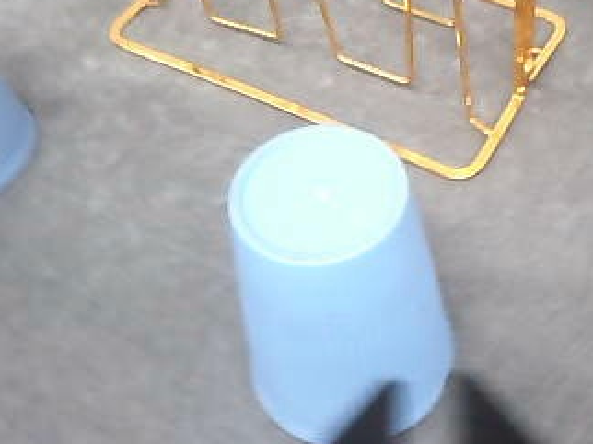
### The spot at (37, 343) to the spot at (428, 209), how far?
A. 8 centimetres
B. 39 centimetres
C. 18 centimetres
C.

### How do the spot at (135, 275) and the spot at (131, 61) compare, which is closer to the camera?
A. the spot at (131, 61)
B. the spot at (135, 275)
B.

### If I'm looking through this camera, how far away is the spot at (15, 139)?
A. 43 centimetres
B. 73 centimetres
A.

